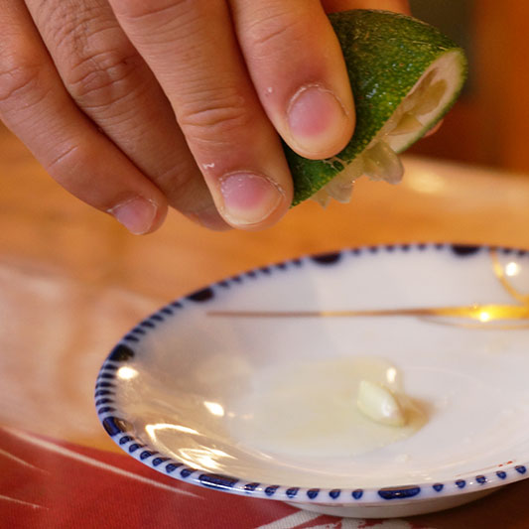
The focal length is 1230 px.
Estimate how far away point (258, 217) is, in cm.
25.1
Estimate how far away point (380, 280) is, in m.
0.325
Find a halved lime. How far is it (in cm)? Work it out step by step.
Pixel: (383, 98)
Edges: (324, 203), (425, 23)
Apparent size = sqrt((425 - 324)**2 + (203 - 23)**2) = 206 px
Actual size ~ 4.3 cm
Depth = focal length * actual size / apparent size = 1230 * 4.3 / 206 = 25.7 cm
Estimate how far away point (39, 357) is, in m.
0.320
